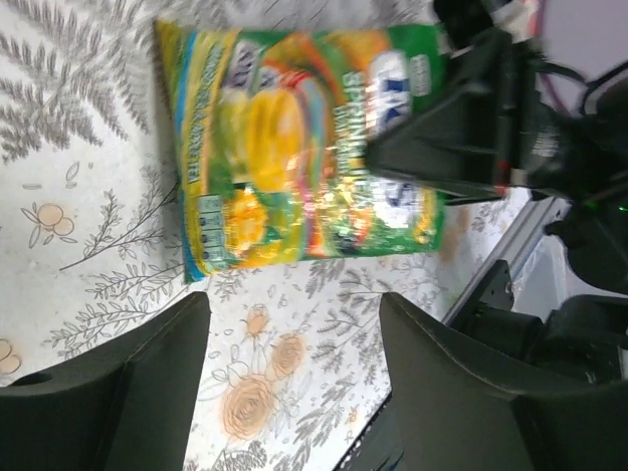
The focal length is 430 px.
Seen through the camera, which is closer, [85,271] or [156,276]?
[85,271]

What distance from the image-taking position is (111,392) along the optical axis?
0.070m

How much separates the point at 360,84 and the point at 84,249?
0.162 meters

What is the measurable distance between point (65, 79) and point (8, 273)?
89 mm

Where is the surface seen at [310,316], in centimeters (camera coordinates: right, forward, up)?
(-0.2, 30.7, -5.8)

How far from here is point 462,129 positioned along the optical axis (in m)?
0.255

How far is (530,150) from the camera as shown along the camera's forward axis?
0.255 meters

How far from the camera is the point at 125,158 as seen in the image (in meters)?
0.210

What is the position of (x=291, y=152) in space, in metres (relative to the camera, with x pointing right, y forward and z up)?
(-0.011, 0.217, 0.042)

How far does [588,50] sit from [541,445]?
622 millimetres

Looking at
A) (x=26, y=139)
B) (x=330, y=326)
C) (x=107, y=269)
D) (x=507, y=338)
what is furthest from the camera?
(x=507, y=338)

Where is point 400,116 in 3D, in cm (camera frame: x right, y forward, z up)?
(4.8, 24.3, 6.6)

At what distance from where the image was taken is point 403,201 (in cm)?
24.8

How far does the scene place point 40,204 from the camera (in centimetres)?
18.5

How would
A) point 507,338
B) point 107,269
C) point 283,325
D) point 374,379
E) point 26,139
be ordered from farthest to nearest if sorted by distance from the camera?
point 507,338 > point 374,379 > point 283,325 > point 107,269 > point 26,139

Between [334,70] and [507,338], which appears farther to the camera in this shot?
[507,338]

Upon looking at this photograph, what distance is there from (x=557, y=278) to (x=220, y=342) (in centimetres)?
60.5

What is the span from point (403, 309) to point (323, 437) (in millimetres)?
244

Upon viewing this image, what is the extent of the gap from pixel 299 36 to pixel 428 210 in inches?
4.74

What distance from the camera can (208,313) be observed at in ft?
0.488

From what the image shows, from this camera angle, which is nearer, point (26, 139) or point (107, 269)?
point (26, 139)

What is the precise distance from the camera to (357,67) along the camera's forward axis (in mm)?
232

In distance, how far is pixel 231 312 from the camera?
0.260m
